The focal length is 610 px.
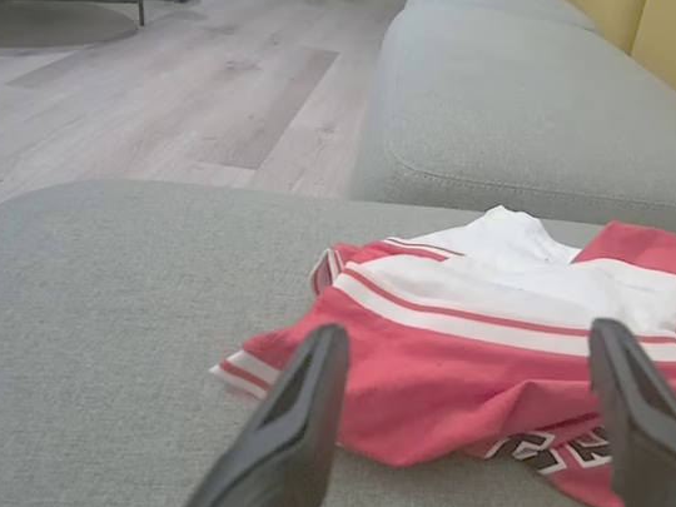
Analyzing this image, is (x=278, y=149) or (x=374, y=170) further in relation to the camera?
(x=278, y=149)

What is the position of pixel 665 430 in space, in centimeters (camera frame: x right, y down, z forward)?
(4.1, 2.2, 7.0)

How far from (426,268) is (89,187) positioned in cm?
31.1

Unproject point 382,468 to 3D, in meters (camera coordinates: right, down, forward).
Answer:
(0.017, 0.085, 0.240)

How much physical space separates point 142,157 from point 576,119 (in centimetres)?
98.4

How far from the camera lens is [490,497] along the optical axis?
0.227 meters

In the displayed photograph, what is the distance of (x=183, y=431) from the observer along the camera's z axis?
259mm

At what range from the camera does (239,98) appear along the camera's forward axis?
72.61 inches

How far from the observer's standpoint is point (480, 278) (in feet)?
0.919

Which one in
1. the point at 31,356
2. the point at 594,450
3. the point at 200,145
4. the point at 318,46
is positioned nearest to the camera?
the point at 594,450

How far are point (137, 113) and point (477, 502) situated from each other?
1580 mm

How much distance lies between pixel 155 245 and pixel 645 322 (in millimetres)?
283

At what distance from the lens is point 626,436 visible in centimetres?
7.5

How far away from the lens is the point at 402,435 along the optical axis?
0.227 m

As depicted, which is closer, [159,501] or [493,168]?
[159,501]

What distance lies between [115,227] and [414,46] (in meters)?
0.765

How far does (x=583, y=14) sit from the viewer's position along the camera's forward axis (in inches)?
71.64

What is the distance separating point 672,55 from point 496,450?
1.288m

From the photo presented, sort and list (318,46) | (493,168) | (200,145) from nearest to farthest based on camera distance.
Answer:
(493,168) < (200,145) < (318,46)

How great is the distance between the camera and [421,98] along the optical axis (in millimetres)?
790

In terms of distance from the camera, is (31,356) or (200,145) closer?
(31,356)

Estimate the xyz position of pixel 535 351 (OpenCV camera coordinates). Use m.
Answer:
(0.079, 0.039, 0.236)

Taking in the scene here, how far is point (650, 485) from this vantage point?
0.233ft
